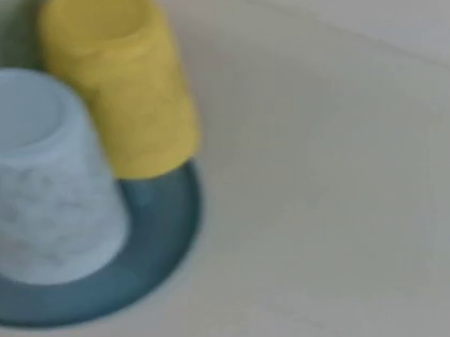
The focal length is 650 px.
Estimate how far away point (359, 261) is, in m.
0.446
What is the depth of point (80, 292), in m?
0.394
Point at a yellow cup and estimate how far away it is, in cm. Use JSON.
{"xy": [104, 32], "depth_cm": 32.0}
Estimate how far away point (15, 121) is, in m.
0.312
